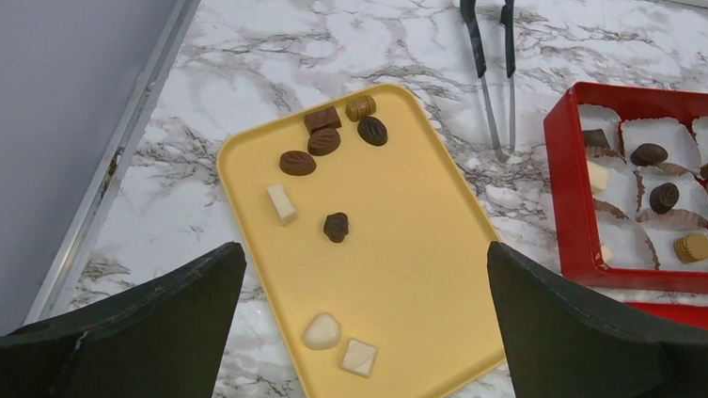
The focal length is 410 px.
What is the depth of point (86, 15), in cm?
38.7
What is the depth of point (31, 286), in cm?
37.7
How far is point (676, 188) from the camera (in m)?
0.431
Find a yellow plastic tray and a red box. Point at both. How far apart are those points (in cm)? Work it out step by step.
Yellow plastic tray: at (399, 281), depth ≈ 38.3 cm
Red box: at (637, 103), depth ≈ 44.2 cm
Gap across the image ≈ 32.0 cm
Depth gap = 44.2 − 38.3 = 5.9 cm
Distance = √(gap across the image² + depth gap²) = √(32.0² + 5.9²) = 32.5 cm
